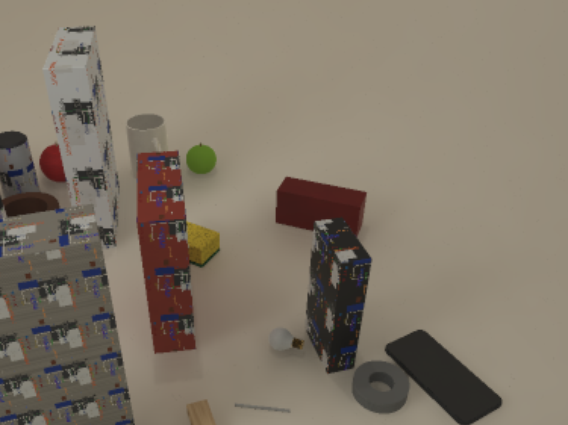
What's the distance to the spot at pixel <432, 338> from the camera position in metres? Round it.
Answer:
0.82 m.
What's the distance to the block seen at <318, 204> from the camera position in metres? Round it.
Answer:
1.00 m.
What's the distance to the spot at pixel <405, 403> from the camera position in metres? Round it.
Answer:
0.73 m.
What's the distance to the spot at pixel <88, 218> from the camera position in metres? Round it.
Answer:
0.48 m.
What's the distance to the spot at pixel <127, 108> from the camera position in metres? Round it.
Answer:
1.45 m.
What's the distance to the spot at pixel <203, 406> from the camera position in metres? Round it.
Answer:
0.69 m.
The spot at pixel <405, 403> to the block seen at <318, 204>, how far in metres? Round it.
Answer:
0.38 m.
